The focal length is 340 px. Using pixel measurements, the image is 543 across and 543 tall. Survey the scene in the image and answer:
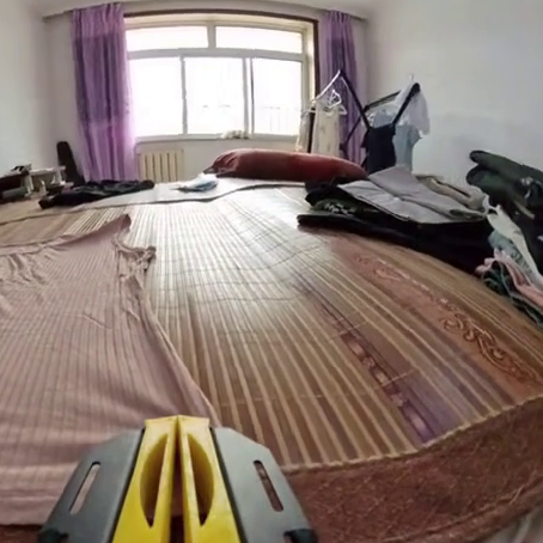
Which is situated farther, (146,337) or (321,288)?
(321,288)

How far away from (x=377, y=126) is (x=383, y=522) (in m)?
3.29

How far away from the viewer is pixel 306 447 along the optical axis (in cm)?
18.0

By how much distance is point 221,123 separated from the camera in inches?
173.99

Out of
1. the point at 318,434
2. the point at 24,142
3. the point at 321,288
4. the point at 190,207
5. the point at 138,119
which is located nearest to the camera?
the point at 318,434

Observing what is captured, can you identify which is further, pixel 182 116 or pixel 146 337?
pixel 182 116

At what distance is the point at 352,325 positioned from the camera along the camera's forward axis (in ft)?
1.05

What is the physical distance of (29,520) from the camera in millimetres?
102

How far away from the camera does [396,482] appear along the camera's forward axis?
0.517ft

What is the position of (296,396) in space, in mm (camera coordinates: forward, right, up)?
(227, 20, -85)

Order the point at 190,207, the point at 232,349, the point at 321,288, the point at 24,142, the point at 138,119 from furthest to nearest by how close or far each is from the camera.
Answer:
the point at 138,119 > the point at 24,142 > the point at 190,207 > the point at 321,288 > the point at 232,349

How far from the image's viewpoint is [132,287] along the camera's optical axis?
0.41 metres

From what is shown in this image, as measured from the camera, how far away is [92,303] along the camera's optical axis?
0.36 meters

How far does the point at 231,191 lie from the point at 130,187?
0.69m

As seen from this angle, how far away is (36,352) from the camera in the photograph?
255 millimetres

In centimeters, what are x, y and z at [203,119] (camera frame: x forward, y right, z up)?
(434.3, -76.4, 204.7)

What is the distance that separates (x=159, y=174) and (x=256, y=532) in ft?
15.15

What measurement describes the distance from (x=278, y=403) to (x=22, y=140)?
382.9 cm

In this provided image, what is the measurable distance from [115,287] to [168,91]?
4.55 m

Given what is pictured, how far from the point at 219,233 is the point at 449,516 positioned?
0.63 m

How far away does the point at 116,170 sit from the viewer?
399.9 cm

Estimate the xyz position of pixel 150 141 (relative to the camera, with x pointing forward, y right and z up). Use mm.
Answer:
(4167, -1441, 1756)
